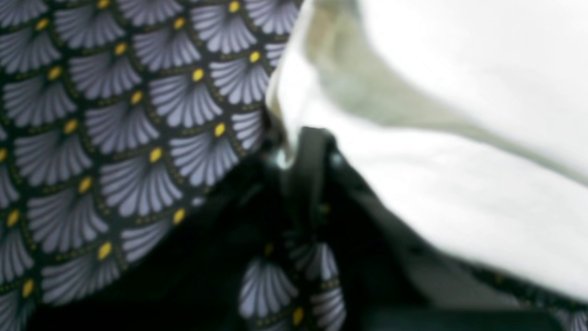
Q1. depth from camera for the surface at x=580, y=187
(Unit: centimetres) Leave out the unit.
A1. 12.0

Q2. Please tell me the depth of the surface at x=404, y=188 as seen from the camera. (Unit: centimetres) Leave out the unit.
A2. 11.8

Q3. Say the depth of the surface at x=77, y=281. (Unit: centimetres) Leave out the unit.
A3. 10.0

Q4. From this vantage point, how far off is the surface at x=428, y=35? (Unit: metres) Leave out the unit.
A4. 0.136

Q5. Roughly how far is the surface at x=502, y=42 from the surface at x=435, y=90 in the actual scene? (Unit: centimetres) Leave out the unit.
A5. 5.1

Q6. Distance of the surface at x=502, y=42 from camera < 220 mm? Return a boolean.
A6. True

